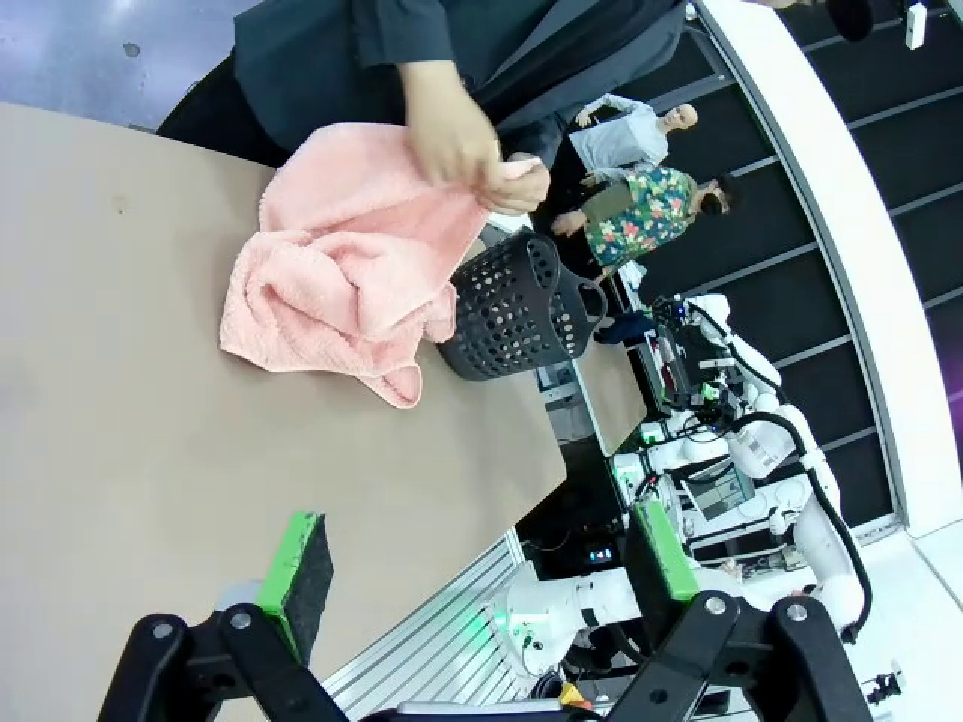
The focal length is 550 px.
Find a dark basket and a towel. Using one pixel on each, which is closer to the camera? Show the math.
Dark basket: at (522, 319), depth ≈ 81.2 cm
Towel: at (339, 286), depth ≈ 59.2 cm
Comparison: 59.2 < 81.2
Answer: towel
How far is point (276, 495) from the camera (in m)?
0.503
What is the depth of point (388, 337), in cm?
66.7
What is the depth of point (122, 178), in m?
0.436
